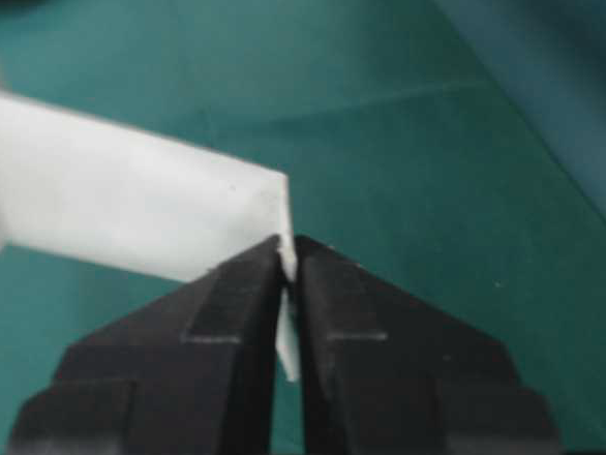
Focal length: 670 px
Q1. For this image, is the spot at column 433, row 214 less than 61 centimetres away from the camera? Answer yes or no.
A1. Yes.

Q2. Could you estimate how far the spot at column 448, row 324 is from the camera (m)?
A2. About 0.098 metres from the camera.

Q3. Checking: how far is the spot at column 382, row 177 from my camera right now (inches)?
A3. Close to 16.6 inches.

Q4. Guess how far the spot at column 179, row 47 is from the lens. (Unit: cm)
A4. Close to 51.6 centimetres.

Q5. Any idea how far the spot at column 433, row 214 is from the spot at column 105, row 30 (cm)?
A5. They're about 30.8 centimetres apart.

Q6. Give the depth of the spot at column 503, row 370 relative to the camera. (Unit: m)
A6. About 0.083 metres from the camera.

